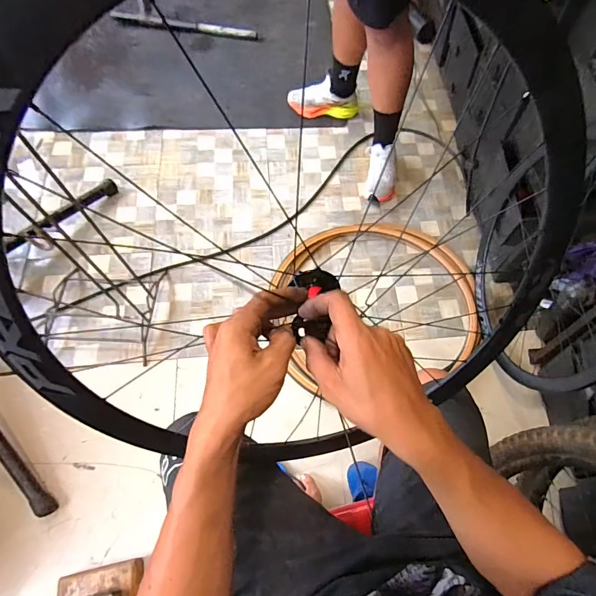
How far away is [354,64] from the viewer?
5.124 feet

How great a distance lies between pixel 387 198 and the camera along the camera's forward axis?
4.999 feet

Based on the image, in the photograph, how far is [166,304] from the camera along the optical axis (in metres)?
1.321

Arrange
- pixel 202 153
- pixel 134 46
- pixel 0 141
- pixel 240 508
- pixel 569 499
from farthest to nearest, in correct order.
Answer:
pixel 134 46 > pixel 202 153 > pixel 569 499 > pixel 240 508 > pixel 0 141

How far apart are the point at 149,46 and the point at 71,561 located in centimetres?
211.6

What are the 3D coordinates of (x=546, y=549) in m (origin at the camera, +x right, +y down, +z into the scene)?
(0.220, 0.223, 0.305)

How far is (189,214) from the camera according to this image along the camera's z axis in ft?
4.965

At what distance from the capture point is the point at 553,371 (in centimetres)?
102.0

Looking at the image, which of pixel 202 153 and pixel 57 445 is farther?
pixel 202 153

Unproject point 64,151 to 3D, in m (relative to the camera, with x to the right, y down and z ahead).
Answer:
(-0.831, -0.510, 1.660)

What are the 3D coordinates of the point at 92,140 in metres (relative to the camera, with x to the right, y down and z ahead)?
(-0.755, -0.570, 1.713)

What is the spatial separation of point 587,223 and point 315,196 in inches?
35.57

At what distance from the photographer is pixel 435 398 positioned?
0.613 meters

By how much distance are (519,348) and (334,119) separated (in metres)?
1.167

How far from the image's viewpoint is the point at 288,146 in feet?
5.547

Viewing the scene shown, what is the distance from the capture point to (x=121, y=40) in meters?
2.065

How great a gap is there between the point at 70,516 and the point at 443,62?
217.1 cm

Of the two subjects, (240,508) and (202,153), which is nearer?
(240,508)

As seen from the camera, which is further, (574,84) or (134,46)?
(134,46)

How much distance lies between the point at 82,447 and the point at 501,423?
1.229 meters

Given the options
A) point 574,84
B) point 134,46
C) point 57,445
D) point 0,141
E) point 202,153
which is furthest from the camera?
point 134,46

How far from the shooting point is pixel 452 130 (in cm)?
174.0

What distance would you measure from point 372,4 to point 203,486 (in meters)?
1.224
